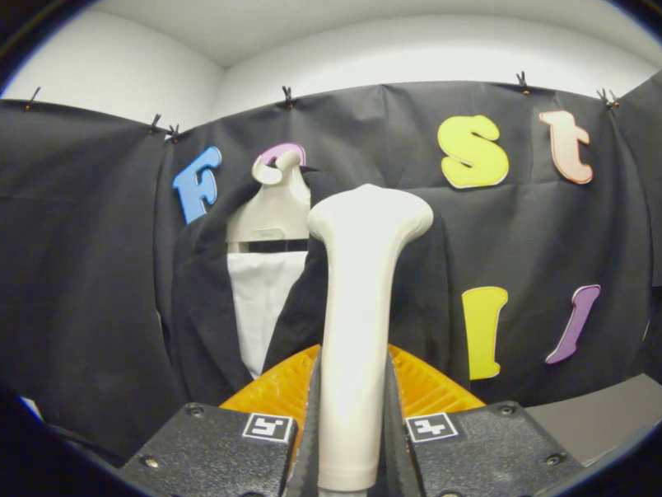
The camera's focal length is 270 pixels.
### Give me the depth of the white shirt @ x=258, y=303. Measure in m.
0.296

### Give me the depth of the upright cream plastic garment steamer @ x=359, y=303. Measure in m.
0.127

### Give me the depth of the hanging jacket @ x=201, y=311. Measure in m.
0.300

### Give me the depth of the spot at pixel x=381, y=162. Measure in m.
0.669

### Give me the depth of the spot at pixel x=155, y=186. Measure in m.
0.895

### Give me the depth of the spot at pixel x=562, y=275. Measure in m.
0.493

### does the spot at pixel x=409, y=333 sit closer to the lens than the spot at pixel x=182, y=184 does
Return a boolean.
True

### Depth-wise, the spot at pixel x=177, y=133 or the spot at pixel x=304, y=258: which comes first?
spot at pixel x=304, y=258

